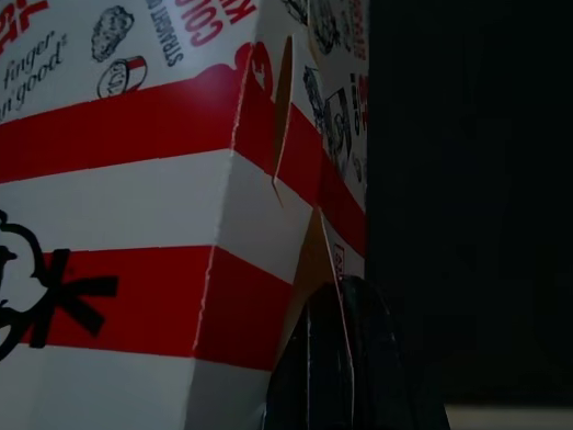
Input: What is the direct line distance between the point at 275,325 and the point at 325,54 (cm)? Roughly is fine.
Output: 8 cm
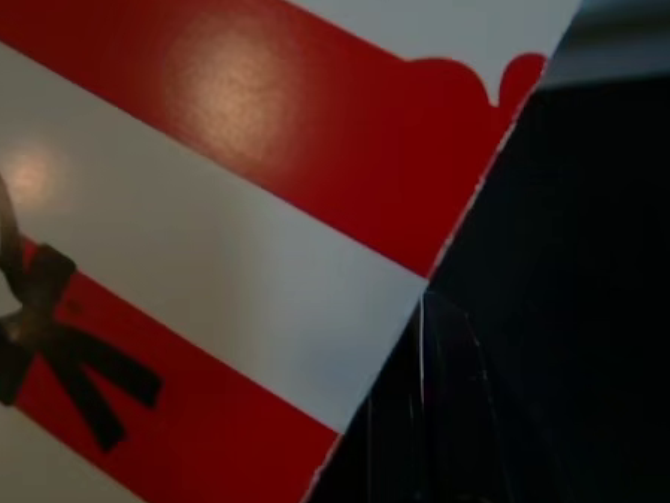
Input: What is the direct line distance between the point at 418,247 and the point at 473,187 (cm)? Roughly is fine.
Output: 1 cm
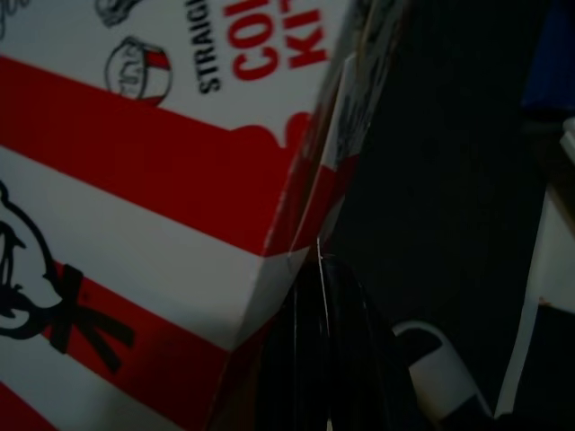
Input: What is the direct line distance between the point at 145,192 and the point at 212,142 (cm)? Roughly is fine.
Output: 2 cm
